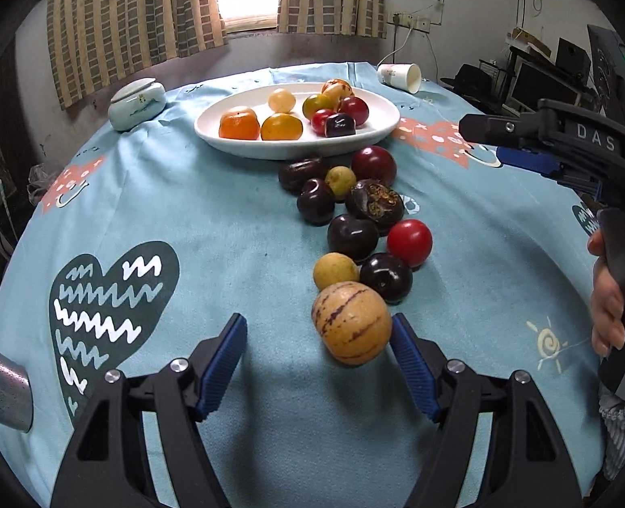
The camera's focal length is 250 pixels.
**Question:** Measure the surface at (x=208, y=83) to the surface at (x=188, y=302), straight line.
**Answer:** The surface at (x=208, y=83) and the surface at (x=188, y=302) sit about 55.9 cm from each other.

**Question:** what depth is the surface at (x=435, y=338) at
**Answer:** The distance between the camera and the surface at (x=435, y=338) comes out to 12.8 cm.

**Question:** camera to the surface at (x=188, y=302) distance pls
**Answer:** The camera is separated from the surface at (x=188, y=302) by 14.2 cm.

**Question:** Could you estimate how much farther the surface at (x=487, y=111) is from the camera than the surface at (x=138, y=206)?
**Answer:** Measured from the camera, the surface at (x=487, y=111) sits behind the surface at (x=138, y=206) by 62.4 cm.

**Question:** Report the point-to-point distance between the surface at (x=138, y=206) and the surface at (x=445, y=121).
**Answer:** The distance of the surface at (x=138, y=206) from the surface at (x=445, y=121) is about 44.5 cm.

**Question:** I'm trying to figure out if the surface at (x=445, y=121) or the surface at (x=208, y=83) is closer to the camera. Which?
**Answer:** Weighing the surface at (x=445, y=121) against the surface at (x=208, y=83) for camera distance, the nearer is the surface at (x=445, y=121).

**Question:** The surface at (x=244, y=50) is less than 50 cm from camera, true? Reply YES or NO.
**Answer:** NO

